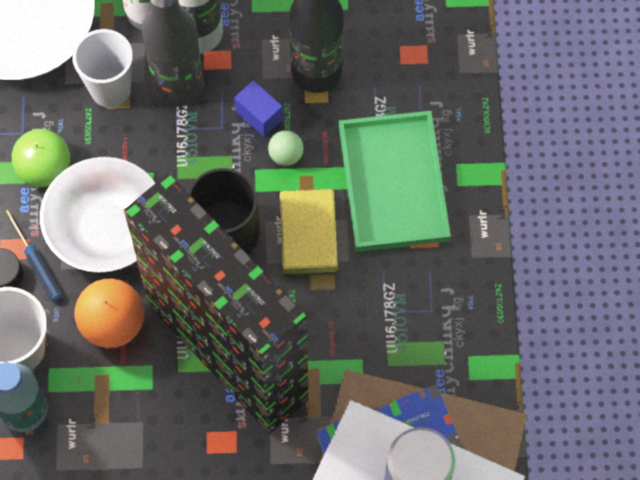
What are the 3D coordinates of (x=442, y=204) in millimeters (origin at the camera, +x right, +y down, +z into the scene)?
(139, -40, 2053)

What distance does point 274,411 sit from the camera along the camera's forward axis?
191.0 cm

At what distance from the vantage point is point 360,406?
1.90m

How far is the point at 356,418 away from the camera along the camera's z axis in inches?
74.67

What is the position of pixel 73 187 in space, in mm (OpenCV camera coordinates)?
(-279, -60, 2057)

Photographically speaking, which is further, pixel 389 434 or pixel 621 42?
pixel 621 42

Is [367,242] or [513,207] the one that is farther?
[513,207]

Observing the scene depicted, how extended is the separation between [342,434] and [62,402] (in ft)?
1.05

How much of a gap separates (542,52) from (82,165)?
1212 millimetres

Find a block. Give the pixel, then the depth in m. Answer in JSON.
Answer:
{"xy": [258, 108], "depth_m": 2.074}

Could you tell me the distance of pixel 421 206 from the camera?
206.6 cm

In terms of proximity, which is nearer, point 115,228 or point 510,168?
point 115,228

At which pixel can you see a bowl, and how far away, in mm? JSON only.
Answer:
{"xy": [93, 213], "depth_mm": 2062}

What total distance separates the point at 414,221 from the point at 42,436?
0.48m

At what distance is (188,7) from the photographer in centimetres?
203.3

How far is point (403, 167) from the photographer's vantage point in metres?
2.08

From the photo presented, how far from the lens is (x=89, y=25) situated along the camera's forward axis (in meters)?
2.09

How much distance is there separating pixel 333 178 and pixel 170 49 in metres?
0.25

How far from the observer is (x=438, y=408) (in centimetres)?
192.8
